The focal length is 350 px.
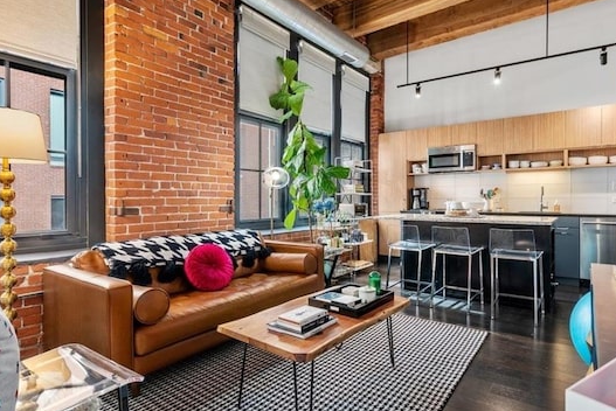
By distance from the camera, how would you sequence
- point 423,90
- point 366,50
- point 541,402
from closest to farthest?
point 541,402, point 366,50, point 423,90

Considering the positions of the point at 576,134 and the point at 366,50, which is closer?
the point at 576,134

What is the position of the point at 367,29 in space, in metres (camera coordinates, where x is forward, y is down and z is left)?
(5.33, -2.66, -0.91)

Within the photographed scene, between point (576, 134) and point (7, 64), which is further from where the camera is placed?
point (576, 134)

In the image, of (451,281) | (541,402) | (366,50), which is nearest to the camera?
(541,402)

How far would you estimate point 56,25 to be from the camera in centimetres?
286

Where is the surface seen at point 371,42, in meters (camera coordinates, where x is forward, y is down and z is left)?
(6.43, -2.98, -1.17)

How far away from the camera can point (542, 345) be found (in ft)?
8.77

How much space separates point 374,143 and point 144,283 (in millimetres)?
5060

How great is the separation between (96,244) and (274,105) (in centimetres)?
254

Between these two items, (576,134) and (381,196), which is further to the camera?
(381,196)

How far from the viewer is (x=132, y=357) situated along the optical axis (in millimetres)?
2175

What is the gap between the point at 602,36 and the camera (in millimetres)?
4657

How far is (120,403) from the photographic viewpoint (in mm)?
1396

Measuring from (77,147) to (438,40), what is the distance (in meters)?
5.43

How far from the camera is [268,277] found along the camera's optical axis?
337cm

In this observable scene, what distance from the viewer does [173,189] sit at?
3.40 m

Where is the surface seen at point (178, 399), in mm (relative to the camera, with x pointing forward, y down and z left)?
(2165, 1160, 765)

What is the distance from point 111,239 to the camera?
3070 mm

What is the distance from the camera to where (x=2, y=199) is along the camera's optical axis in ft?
7.33

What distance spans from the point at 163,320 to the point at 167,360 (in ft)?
0.86

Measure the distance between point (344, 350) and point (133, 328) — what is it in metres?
1.48

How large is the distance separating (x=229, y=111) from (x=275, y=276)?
6.10ft
